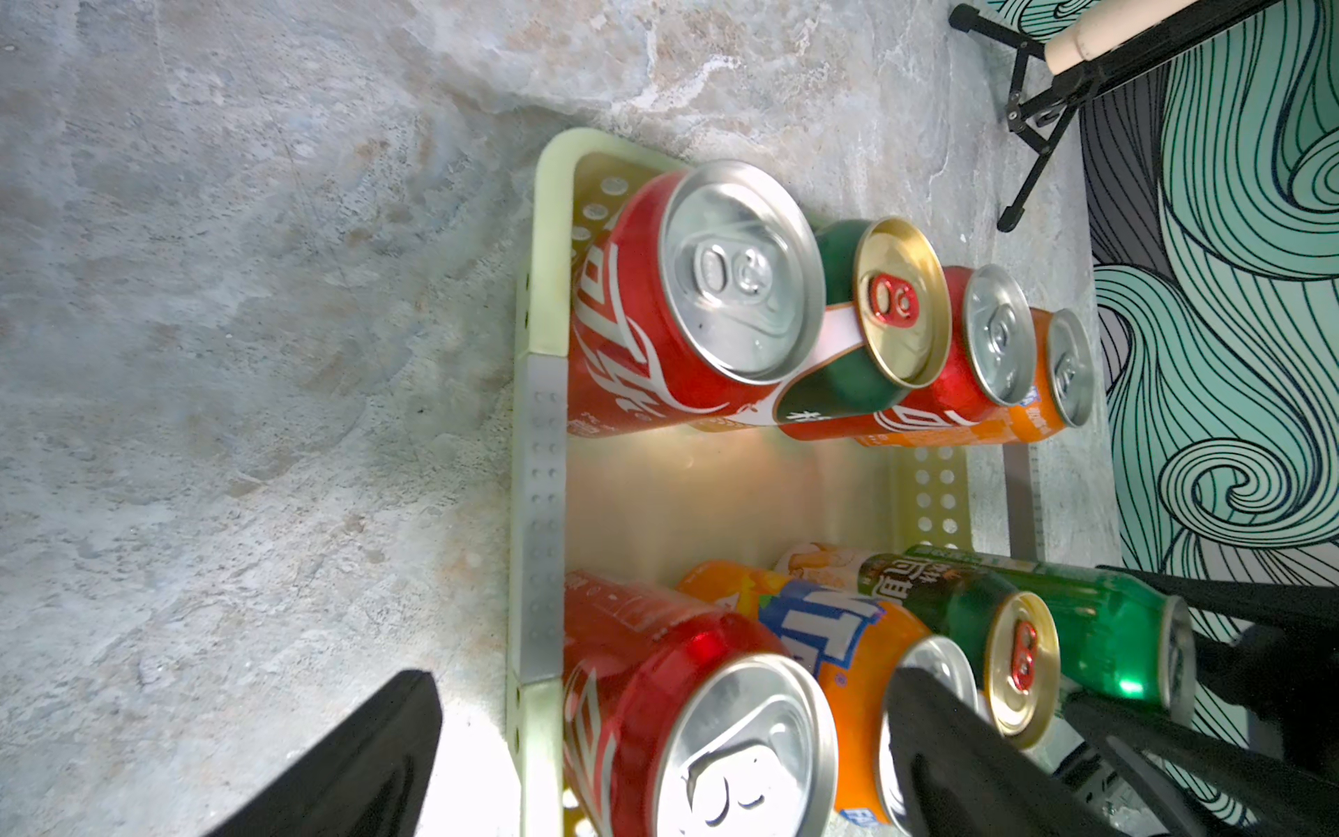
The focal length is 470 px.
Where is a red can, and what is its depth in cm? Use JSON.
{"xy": [699, 286], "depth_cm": 11.2}
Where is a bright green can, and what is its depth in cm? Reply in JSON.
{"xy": [1127, 635], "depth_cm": 19.0}
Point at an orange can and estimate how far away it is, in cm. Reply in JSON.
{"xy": [853, 637], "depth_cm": 14.6}
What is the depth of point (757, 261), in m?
0.122
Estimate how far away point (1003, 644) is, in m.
0.172
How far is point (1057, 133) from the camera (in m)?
0.418
